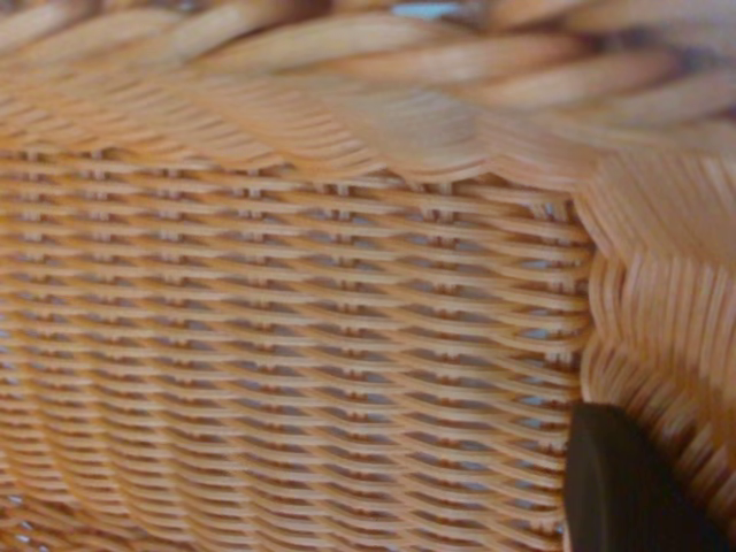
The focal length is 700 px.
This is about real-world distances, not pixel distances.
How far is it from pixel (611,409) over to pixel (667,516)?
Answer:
33 mm
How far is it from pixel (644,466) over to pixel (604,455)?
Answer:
6 mm
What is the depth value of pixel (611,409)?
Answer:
121 mm
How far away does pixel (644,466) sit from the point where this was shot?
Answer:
102 mm
